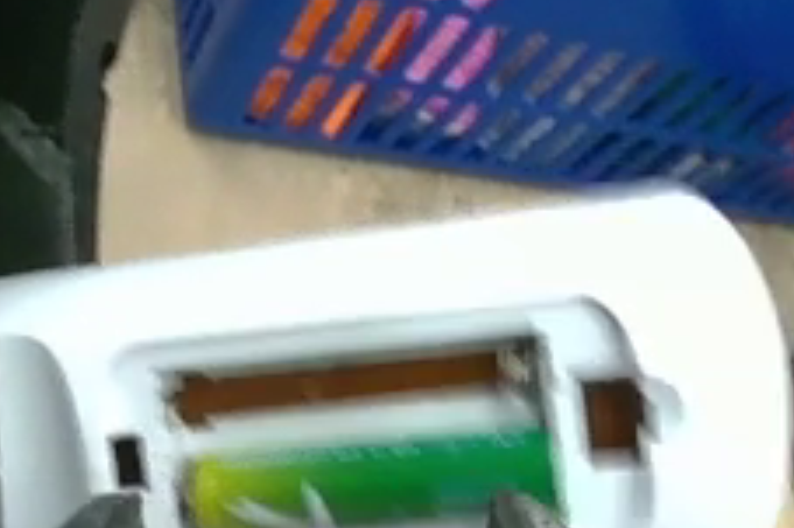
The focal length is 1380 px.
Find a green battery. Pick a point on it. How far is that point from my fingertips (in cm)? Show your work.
Where the fingertips would meet: at (315, 522), depth ≈ 14.9 cm
Green battery: at (306, 491), depth ≈ 15.6 cm
Forward = object depth - fingertip depth = 15.6 - 14.9 = 0.7 cm
Right of the fingertips ≈ -0.1 cm
Down from the fingertips ≈ -0.3 cm
Distance = sqrt(forward^2 + right^2 + down^2) = sqrt(0.7^2 + (-0.1)^2 + (-0.3)^2) = 0.8 cm
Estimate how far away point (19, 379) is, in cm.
16.2
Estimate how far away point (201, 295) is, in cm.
15.8
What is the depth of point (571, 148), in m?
0.53
